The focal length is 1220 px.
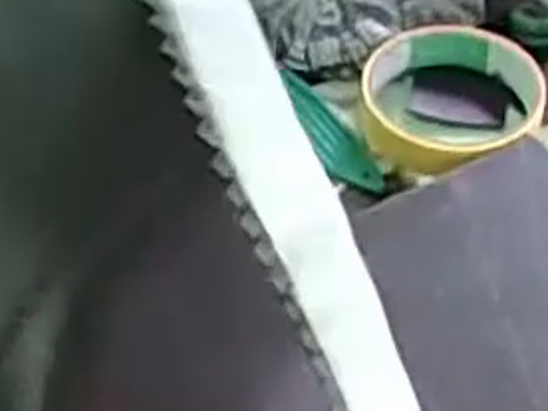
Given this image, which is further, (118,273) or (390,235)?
(390,235)

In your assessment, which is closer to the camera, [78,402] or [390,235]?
[78,402]

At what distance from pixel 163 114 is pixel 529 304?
275mm

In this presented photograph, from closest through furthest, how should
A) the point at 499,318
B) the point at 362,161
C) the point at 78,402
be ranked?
the point at 78,402, the point at 499,318, the point at 362,161

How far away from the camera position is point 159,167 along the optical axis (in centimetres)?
23.4

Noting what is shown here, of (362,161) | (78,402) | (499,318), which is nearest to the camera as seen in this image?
(78,402)

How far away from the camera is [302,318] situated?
23.9 centimetres

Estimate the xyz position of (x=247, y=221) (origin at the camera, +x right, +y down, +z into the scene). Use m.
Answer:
(-0.005, 0.003, 0.236)

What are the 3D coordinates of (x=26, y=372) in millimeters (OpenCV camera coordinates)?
(-45, 31, 228)

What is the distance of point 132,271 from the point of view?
23.4cm

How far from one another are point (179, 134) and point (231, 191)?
0.015 metres

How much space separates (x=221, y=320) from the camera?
237 millimetres

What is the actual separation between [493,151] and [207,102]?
31.5cm

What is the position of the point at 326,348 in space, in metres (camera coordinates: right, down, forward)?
(0.010, 0.028, 0.240)

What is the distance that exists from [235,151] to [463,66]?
374 mm

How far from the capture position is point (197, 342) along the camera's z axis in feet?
0.776

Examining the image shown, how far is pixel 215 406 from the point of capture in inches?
9.33

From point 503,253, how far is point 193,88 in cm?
28.3

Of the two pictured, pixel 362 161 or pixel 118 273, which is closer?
pixel 118 273

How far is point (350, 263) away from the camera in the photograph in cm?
23.5

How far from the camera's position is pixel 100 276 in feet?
0.765

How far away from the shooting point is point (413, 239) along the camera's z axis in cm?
49.6
